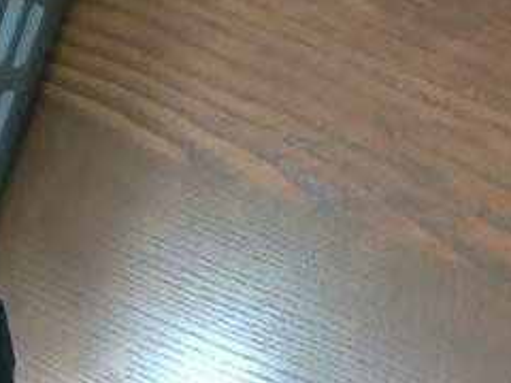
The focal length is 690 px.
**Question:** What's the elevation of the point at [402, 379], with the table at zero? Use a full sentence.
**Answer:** Measured up from the table, the point at [402, 379] is at 0.0 cm.

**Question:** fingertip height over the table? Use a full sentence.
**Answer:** The fingertips are 21.8 cm off the table.

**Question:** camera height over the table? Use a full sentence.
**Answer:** The lens's height over the table is 31.4 cm.

